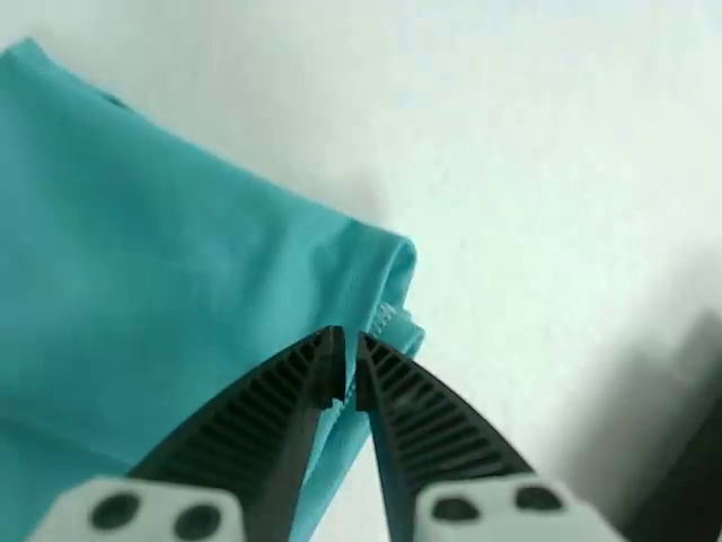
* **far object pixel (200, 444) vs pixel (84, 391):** pixel (84, 391)
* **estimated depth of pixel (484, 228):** 21.0 cm
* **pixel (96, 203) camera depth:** 17.9 cm
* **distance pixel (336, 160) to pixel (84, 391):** 12.4 cm
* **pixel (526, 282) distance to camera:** 21.2 cm
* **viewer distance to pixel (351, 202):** 20.3 cm
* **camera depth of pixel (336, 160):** 20.2 cm
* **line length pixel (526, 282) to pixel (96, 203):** 16.7 cm
